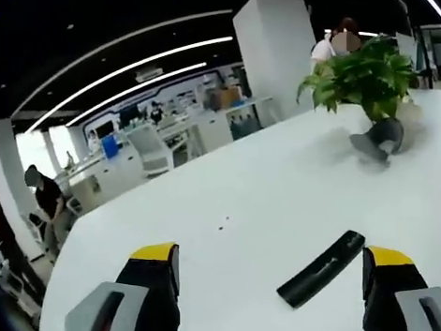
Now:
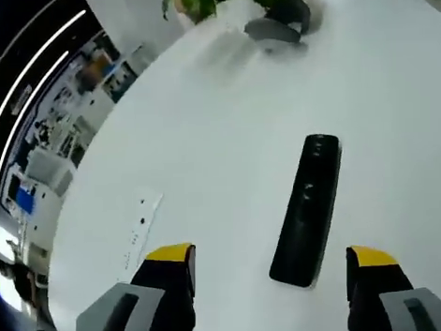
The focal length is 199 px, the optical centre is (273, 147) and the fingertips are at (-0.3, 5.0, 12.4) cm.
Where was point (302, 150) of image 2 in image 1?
[340, 238]
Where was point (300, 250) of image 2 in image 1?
[304, 288]
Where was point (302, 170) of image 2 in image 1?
[334, 249]
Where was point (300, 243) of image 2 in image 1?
[304, 284]
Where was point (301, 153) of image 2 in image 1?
[338, 239]
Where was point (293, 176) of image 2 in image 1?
[323, 250]
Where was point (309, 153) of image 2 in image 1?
[344, 241]
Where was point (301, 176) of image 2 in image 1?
[330, 252]
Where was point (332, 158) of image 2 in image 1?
[355, 250]
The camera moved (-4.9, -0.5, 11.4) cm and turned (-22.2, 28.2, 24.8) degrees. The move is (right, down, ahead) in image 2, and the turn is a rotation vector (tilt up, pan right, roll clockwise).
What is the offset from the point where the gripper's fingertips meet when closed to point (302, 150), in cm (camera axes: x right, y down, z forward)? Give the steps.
In image 1: (340, 238)
Lens distortion: too large to triangulate
Estimated depth ≈ 21.0 cm
Right of the camera = (x - centre x) · depth / focal length = (302 - 273) · 21.0 / 199 = 3.1 cm
Down from the camera = (y - centre y) · depth / focal length = (150 - 147) · 21.0 / 199 = 0.3 cm
From the fingertips = (right, down, depth) - fingertips = (3.1, 0.3, 21.0) - (-0.3, 5.0, 12.4) = (3.4, -4.7, 8.6) cm
Between the fingers? no
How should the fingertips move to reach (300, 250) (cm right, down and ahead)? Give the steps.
In image 1: (304, 288)
Lens distortion: too large to triangulate
Estimated depth ≈ 15.2 cm
Right of the camera ≈ 2.3 cm
Down from the camera ≈ 8.7 cm
From the fingertips = (right, down, depth) - fingertips = (2.3, 8.7, 15.2) - (-0.3, 5.0, 12.4) = (2.6, 3.7, 2.8) cm
Between the fingers? no
